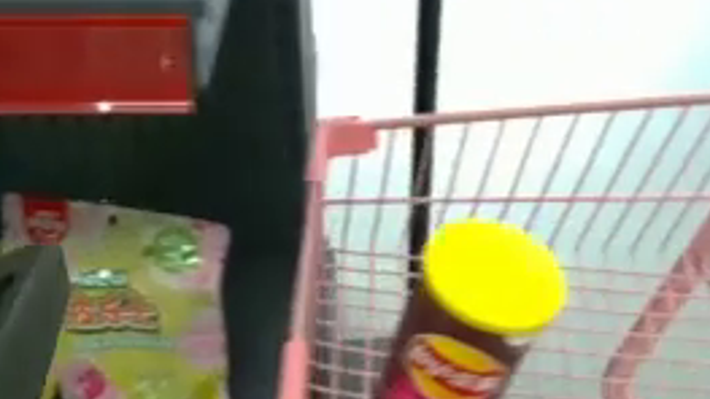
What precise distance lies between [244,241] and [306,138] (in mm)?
130

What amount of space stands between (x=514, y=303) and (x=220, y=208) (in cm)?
46.9

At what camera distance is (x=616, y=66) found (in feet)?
6.936

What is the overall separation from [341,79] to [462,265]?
1.650m

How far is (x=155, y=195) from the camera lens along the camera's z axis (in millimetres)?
814

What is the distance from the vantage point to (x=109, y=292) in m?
0.617

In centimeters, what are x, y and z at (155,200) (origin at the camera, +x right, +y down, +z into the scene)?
(-18.6, 0.3, 81.8)

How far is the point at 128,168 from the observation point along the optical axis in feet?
2.607

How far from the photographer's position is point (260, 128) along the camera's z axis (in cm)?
77.0

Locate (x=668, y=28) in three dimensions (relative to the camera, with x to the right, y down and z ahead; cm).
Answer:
(75.7, -40.9, 222.9)

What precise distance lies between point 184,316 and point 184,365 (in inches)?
1.84

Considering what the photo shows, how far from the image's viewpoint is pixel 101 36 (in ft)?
1.236

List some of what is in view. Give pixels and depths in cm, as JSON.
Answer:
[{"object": "yellow lid", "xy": [495, 279], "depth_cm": 40.9}]

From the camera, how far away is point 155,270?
0.604 meters

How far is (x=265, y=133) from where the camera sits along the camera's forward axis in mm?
771
